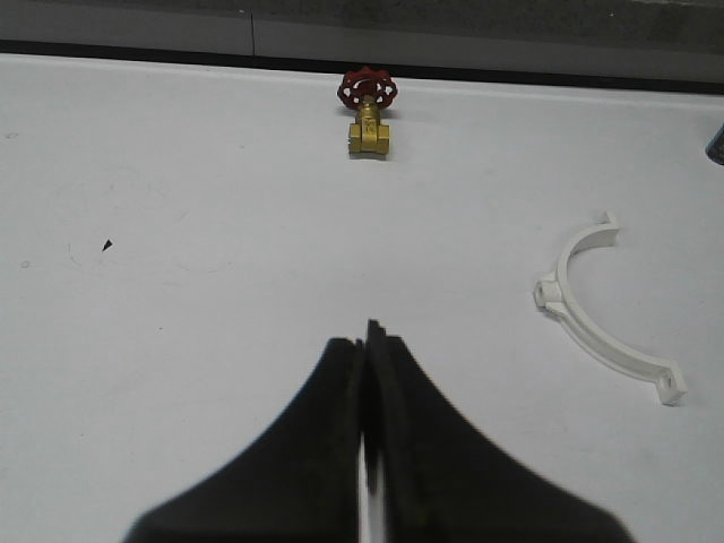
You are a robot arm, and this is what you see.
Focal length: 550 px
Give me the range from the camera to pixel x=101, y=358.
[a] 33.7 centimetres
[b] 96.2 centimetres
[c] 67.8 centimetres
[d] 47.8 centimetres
a
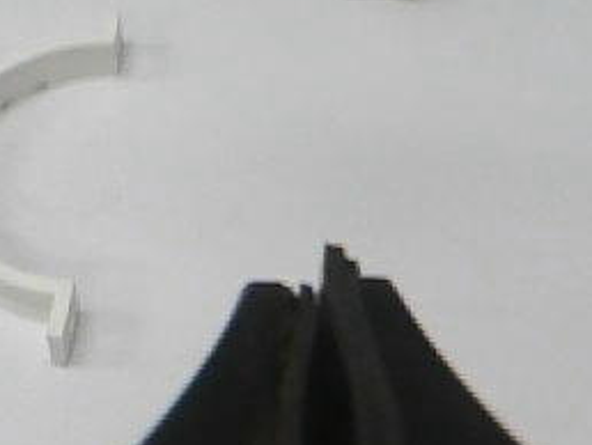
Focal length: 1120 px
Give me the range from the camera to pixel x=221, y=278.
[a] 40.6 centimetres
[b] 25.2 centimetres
a
